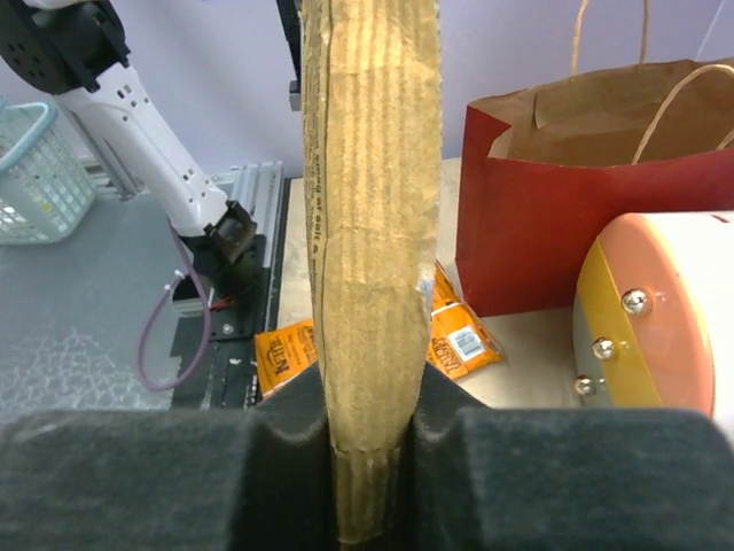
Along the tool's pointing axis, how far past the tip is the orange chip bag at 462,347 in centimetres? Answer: about 20.8 centimeters
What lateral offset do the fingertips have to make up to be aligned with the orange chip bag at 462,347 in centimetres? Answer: right: 11.2 centimeters
